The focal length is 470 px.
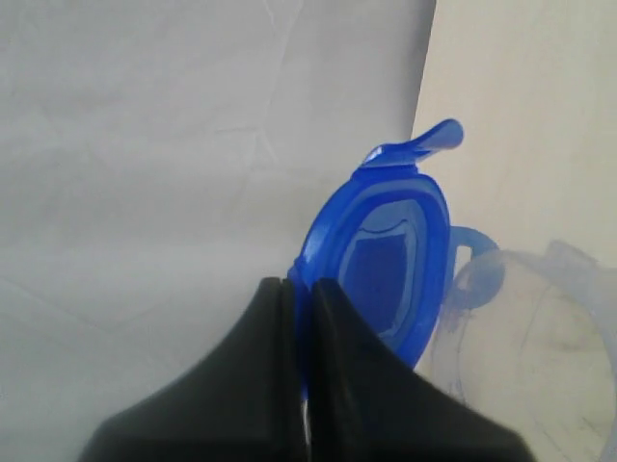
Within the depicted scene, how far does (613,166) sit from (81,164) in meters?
0.47

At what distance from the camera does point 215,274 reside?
535 millimetres

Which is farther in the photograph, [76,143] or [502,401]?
[76,143]

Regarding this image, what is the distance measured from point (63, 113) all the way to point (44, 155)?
46 millimetres

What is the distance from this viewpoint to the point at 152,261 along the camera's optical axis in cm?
51.6

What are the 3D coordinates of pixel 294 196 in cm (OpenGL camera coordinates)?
(-1.4, 1.5, -54.6)

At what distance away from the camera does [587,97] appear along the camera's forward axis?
13.23 inches

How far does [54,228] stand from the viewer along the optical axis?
0.49 m

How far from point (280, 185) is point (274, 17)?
18.2 centimetres

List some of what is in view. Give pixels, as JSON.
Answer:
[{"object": "clear container", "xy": [549, 337]}, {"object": "blue lid", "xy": [386, 260]}]

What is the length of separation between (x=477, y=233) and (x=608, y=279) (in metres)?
0.14

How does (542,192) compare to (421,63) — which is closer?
(542,192)

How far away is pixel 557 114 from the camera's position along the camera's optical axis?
0.36 m

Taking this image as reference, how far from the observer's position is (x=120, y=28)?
48.5cm

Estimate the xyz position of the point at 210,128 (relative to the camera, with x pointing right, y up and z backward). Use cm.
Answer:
(-10.4, 8.8, -51.5)

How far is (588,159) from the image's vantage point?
0.33 m

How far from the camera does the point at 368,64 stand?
55.0 centimetres
